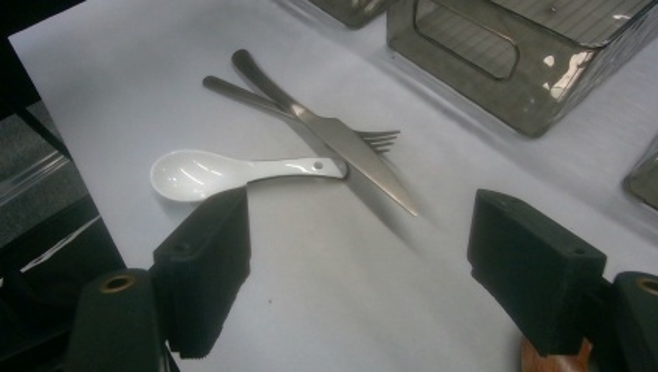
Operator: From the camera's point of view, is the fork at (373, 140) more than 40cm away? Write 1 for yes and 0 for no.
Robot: 0
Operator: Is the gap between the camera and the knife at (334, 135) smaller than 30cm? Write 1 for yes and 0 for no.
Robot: 1
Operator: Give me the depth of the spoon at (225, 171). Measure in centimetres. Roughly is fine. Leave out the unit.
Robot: 24
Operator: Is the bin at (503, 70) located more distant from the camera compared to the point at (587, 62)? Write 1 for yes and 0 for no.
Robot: 1
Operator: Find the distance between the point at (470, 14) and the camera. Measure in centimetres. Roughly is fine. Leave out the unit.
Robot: 21
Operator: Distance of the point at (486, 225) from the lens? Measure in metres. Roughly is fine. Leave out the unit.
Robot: 0.09
